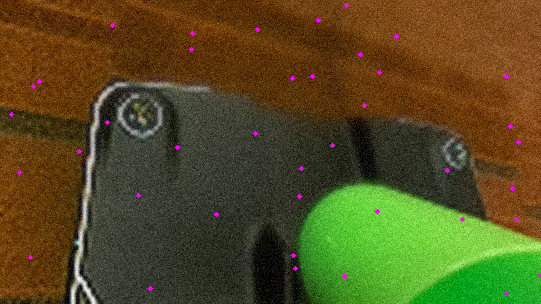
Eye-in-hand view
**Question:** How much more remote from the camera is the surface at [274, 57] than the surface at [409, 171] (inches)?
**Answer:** About 9.5 in further away.

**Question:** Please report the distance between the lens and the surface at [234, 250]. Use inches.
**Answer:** Maybe 16.8 in.

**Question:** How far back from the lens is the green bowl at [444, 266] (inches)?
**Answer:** 4.0 in, roughly.

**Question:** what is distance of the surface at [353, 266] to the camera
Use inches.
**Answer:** It's 4.9 in away.

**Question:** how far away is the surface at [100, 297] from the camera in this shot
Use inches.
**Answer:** It's about 14.3 in away.

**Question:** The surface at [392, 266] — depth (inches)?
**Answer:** Looks like 4.5 in.

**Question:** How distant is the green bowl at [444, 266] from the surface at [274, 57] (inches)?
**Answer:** ~31.3 in

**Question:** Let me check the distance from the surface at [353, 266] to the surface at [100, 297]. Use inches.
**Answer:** Close to 13.1 in.

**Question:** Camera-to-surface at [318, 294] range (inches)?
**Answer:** 5.3 in.

